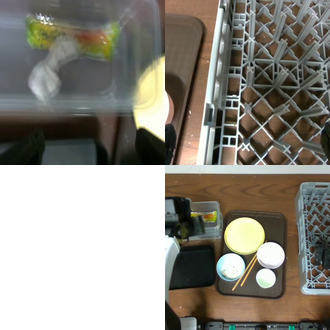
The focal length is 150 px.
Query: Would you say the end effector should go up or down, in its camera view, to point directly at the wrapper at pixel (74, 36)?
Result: up
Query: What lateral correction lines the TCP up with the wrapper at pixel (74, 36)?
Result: left by 22 millimetres
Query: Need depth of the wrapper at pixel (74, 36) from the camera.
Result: ~234 millimetres
